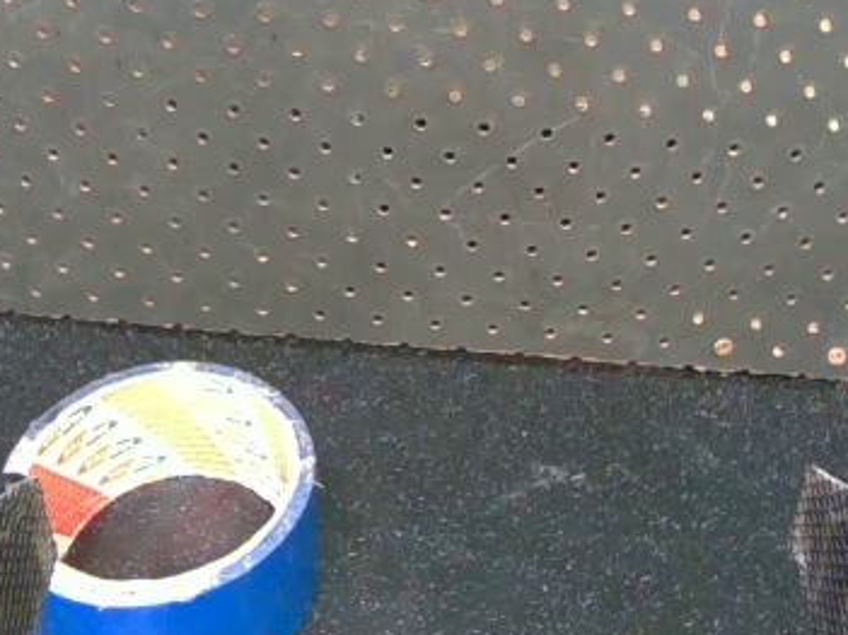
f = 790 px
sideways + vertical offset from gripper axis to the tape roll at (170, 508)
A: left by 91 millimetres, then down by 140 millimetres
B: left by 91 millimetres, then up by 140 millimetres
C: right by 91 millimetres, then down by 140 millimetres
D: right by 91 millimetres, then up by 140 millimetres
A: left by 91 millimetres, then down by 140 millimetres
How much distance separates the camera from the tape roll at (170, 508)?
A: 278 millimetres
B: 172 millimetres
A: 278 millimetres
